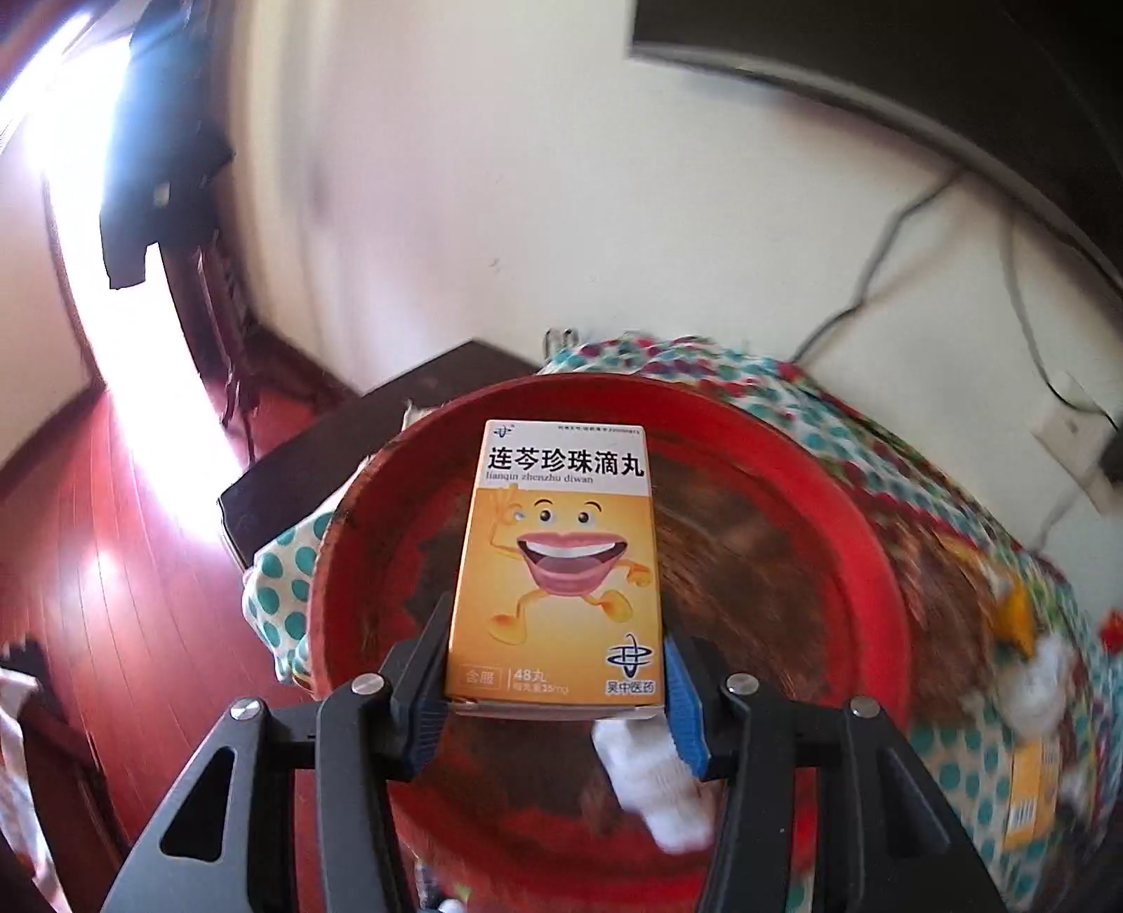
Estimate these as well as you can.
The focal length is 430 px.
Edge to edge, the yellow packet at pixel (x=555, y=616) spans 4.5 cm.
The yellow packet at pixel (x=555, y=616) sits 8.9 cm from the camera.
